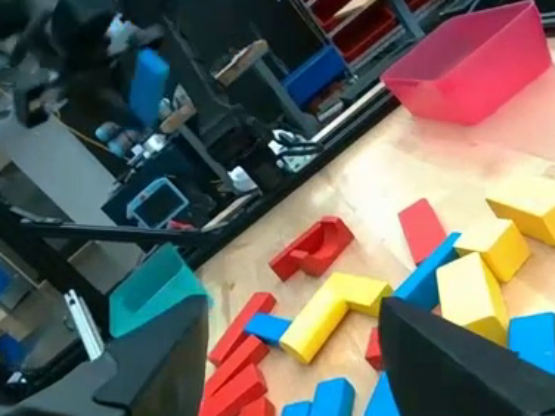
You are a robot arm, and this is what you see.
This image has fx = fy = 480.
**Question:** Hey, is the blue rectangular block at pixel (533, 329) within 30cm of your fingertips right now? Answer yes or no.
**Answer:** yes

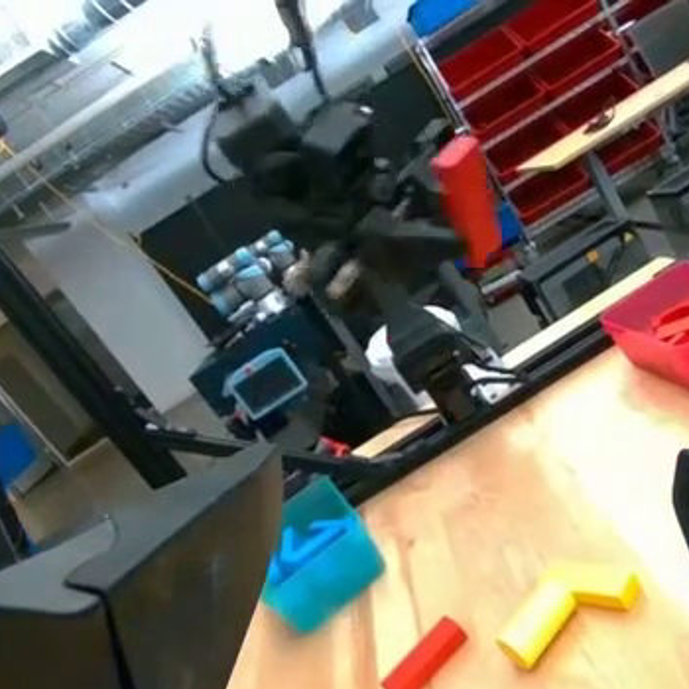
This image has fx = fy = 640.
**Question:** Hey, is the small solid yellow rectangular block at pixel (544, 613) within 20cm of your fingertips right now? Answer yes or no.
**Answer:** no

